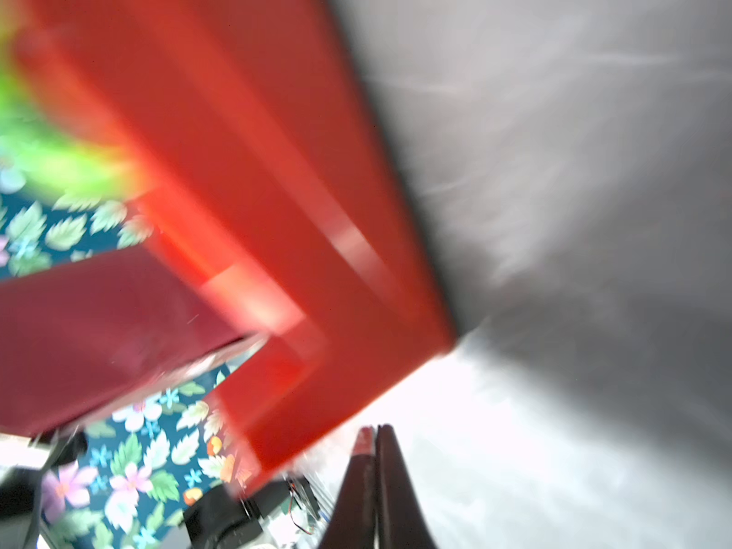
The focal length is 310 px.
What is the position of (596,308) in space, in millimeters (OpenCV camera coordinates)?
(49, 7, 63)

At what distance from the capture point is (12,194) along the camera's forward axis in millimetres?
596

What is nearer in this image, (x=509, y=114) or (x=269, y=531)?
(x=509, y=114)

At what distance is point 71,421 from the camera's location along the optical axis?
0.518 ft

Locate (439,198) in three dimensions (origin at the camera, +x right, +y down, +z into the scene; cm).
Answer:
(2.0, -1.9, 8.1)

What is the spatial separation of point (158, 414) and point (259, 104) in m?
0.856

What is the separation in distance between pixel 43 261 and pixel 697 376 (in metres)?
0.896

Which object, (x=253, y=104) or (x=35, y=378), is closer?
(x=253, y=104)

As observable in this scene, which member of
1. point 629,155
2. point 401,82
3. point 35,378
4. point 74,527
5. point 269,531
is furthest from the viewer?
point 74,527

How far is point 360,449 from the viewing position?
0.271 feet

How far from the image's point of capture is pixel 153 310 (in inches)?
7.08

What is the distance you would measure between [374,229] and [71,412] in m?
0.181

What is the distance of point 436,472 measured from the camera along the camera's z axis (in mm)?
149

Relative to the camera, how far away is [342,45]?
0.274 ft

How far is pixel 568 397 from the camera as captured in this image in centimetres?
7.8

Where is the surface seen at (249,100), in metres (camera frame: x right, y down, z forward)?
(-0.025, -0.035, 0.065)

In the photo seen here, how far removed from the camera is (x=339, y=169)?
74mm

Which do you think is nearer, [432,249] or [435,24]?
[435,24]

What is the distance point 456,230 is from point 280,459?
0.067m

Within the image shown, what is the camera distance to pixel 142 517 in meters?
0.695

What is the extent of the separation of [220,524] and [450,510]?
434mm

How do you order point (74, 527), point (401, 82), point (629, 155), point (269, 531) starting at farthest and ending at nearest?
1. point (74, 527)
2. point (269, 531)
3. point (401, 82)
4. point (629, 155)

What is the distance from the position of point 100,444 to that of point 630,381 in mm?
907
